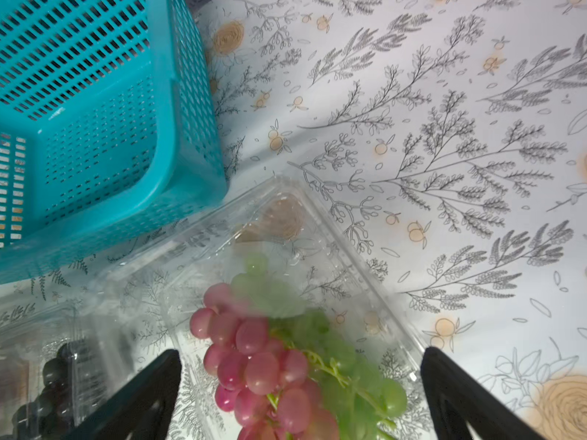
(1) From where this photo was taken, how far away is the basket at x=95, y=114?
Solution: roughly 32.5 centimeters
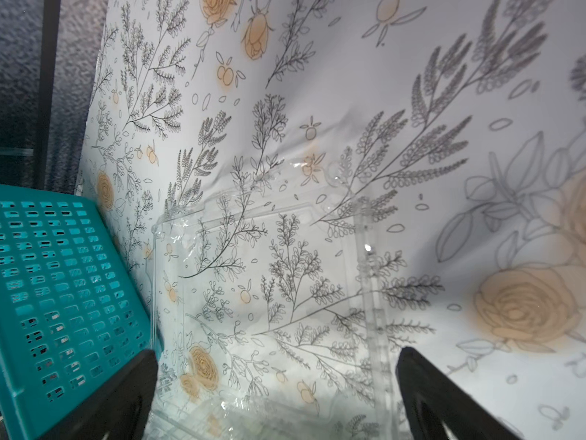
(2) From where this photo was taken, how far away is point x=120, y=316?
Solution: roughly 22.2 centimeters
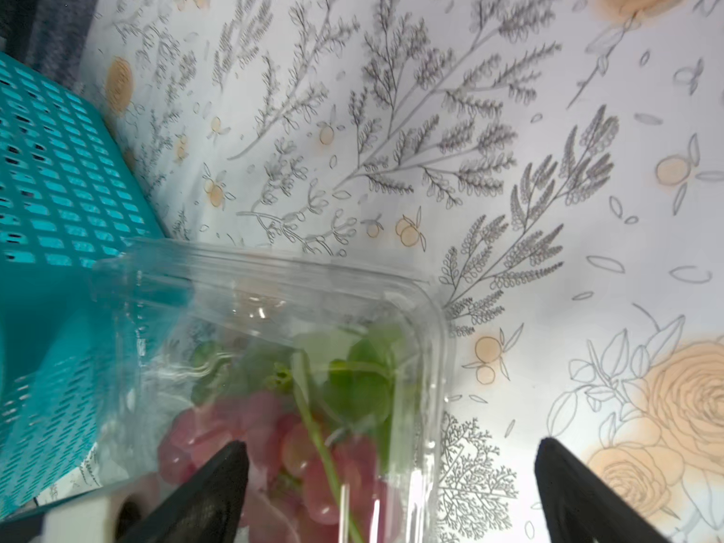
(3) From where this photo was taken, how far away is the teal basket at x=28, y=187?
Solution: roughly 18.4 centimeters
